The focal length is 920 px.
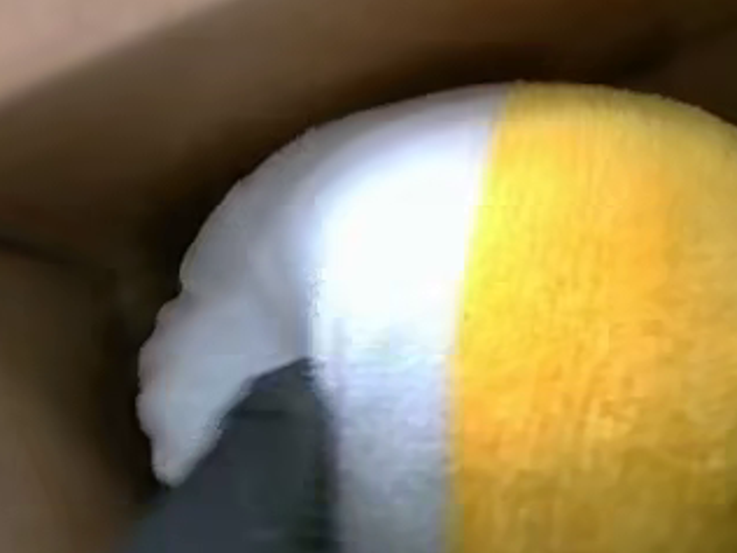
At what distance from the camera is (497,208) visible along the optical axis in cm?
7.9

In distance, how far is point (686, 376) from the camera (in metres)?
0.073

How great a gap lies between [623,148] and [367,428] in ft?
0.108

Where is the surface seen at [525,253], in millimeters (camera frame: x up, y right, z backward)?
(2, 13, -77)

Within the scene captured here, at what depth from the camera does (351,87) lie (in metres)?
0.098

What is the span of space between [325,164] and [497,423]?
32 millimetres

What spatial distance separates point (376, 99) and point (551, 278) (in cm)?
3.6

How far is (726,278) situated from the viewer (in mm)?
77

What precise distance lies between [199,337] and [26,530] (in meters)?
0.027

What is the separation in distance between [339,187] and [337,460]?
25mm

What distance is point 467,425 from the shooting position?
76mm

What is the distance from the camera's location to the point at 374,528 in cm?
7.8

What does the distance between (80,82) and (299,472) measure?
39 mm

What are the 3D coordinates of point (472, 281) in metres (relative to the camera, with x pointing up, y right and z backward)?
(0.000, 0.009, -0.078)

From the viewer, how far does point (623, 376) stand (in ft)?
0.239

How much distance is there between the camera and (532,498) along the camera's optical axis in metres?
0.074

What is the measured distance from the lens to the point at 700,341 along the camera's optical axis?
0.074 m

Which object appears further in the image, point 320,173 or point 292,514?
point 320,173

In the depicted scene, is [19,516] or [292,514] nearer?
[292,514]

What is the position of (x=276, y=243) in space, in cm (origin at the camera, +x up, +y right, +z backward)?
(0.3, -0.9, -9.7)
